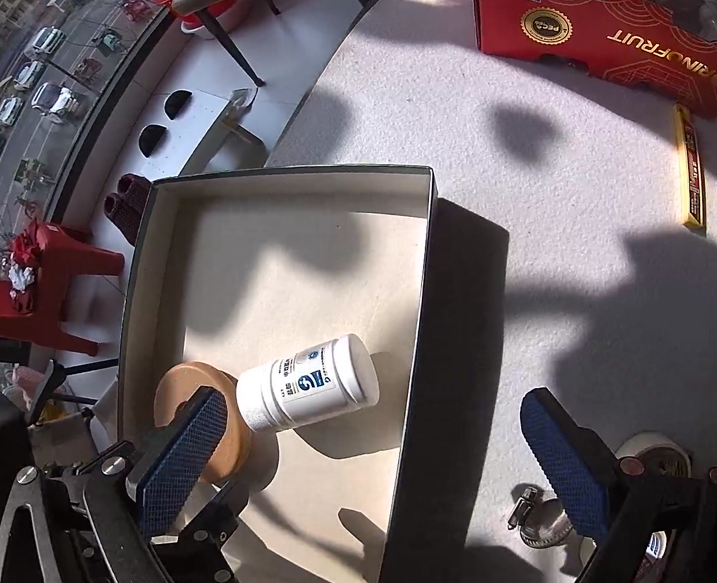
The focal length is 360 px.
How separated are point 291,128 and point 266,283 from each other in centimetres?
11.7

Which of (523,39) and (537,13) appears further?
(523,39)

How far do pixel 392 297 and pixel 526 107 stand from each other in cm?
15.5

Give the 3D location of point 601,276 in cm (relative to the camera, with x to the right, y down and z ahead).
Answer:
(13.9, -0.8, 17.1)

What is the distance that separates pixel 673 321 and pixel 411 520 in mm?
200

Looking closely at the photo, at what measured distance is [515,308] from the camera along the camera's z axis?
0.183m

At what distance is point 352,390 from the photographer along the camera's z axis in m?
0.164

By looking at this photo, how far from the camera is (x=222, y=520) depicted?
138mm

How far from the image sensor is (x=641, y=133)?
16.9 cm

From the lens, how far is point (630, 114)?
0.173 metres

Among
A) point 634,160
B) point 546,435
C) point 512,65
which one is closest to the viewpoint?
point 546,435

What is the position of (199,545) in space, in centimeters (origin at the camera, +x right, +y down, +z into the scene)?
(-7.1, 11.0, 11.6)

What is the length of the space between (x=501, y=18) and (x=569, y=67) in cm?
6.7

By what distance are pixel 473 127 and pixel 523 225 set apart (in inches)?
2.85

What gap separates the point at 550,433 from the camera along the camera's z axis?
8.4cm

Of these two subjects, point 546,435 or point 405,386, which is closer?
point 546,435

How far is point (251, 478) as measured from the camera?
208mm

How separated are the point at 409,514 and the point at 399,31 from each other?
34.4 cm

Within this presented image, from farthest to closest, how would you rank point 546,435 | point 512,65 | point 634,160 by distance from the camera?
point 512,65, point 634,160, point 546,435

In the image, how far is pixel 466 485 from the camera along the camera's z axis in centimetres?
17.7

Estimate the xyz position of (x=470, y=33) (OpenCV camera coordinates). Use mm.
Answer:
(84, -199, 214)

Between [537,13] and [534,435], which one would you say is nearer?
[534,435]

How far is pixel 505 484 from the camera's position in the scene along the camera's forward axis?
17.1 centimetres
